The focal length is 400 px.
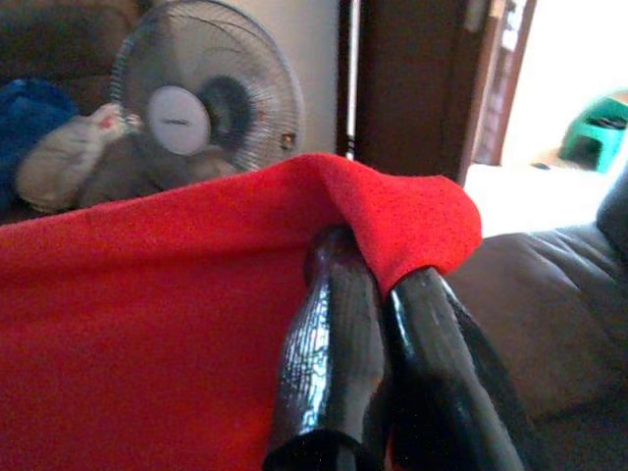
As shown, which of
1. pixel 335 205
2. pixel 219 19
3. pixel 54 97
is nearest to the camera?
pixel 335 205

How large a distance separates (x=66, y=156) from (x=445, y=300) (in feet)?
3.577

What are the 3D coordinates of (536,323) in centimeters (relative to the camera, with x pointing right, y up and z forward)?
(29.0, -12.3, 51.0)

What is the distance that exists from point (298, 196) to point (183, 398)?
0.190 ft

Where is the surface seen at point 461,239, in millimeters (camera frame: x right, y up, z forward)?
(29, -2, 77)

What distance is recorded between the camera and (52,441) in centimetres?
9.9

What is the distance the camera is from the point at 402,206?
77 mm

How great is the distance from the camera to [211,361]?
3.97 inches

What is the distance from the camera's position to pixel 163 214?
9.9 cm

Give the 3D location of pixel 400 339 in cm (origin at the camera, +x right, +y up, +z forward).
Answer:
(1.4, -1.7, 6.1)

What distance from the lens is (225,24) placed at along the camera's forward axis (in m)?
0.614

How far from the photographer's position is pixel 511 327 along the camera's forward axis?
49.7 centimetres

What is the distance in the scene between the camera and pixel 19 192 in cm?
95.2

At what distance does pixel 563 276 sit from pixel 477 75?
0.682m

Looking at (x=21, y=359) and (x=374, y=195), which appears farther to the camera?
(x=21, y=359)

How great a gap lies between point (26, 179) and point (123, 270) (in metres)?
1.050

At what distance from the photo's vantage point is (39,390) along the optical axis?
10.5 centimetres

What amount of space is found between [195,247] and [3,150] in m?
1.072

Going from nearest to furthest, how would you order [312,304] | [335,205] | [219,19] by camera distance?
[312,304] → [335,205] → [219,19]

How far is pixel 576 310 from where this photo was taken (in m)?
0.535

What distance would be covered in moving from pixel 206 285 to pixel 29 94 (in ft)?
3.685

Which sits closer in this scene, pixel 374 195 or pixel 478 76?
pixel 374 195

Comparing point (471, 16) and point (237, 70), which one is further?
point (471, 16)
